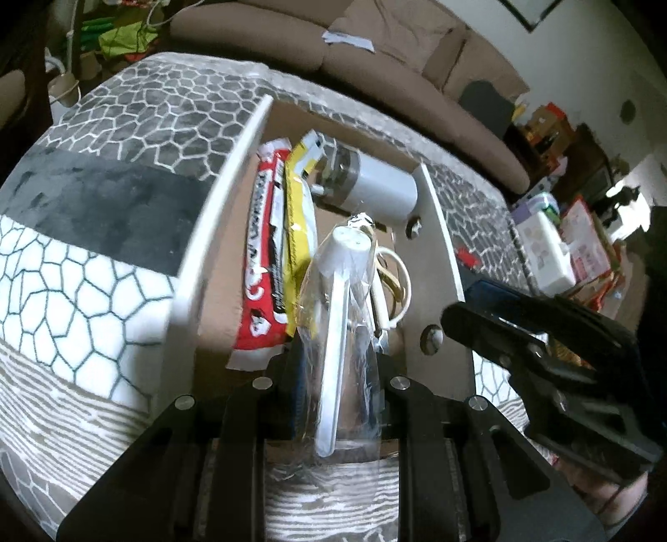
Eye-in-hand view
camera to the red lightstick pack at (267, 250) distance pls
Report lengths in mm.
170 millimeters
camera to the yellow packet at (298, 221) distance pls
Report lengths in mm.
197 millimeters
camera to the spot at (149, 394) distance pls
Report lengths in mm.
113 millimeters
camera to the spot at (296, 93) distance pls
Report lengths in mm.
336 millimeters
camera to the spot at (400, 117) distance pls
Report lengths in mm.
839 millimeters
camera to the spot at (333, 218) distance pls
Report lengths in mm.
239 millimeters
